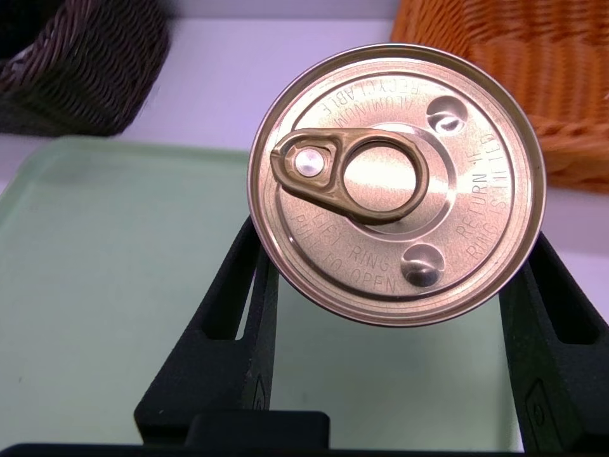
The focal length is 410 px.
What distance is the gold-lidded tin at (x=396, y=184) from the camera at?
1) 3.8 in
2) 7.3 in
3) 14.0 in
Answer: 1)
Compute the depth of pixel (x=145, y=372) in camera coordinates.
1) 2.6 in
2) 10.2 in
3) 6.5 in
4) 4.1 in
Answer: 2)
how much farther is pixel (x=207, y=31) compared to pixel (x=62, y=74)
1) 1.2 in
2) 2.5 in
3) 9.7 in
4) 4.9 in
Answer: 4)
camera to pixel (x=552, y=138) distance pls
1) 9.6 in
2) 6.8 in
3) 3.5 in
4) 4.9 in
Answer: 2)
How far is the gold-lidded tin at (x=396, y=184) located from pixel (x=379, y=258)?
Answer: 0.7 in
